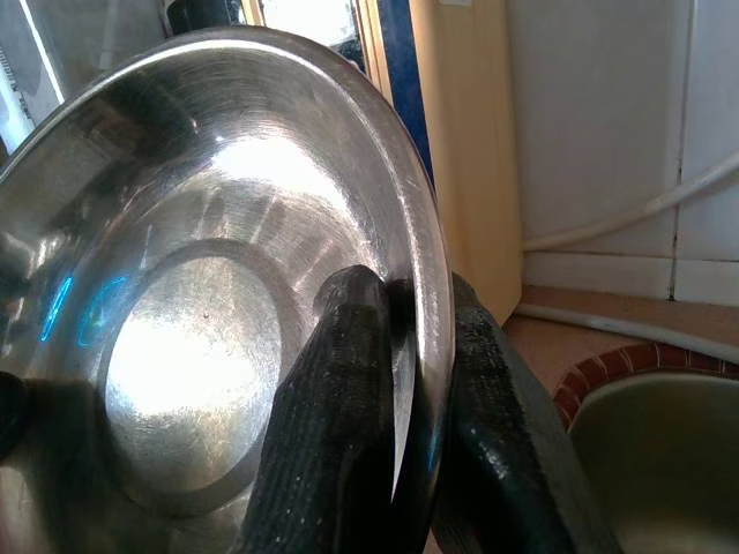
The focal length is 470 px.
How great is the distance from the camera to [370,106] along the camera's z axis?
0.090 m

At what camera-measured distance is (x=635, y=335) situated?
33.3cm

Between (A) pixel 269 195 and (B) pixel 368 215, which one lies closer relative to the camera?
(B) pixel 368 215

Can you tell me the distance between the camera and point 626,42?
0.335 m

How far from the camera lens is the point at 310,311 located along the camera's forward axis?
0.393ft

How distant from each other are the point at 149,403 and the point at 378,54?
0.714 feet

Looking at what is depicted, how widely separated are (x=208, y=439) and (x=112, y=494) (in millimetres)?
42

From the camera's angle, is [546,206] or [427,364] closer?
[427,364]

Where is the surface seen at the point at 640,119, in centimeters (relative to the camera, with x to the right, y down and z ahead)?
(20.6, -11.4, 34.5)

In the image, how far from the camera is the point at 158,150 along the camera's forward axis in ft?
0.506

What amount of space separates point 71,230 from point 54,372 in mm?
50

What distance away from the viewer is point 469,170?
28.3 cm

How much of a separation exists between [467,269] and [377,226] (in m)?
0.203

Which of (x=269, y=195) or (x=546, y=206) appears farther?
(x=546, y=206)

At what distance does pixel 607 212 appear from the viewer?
0.380 metres

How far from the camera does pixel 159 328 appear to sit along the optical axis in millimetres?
146

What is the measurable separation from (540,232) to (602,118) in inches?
4.23

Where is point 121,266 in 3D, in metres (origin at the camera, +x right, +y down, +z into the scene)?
(-0.088, -0.002, 0.163)

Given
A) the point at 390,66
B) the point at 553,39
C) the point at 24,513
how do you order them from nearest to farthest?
the point at 24,513, the point at 390,66, the point at 553,39

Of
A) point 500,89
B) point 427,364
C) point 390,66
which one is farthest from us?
point 500,89

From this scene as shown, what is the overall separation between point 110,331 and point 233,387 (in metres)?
0.062

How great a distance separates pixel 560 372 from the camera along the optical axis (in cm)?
31.7

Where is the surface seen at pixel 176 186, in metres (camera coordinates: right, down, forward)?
(-0.066, -0.029, 0.158)
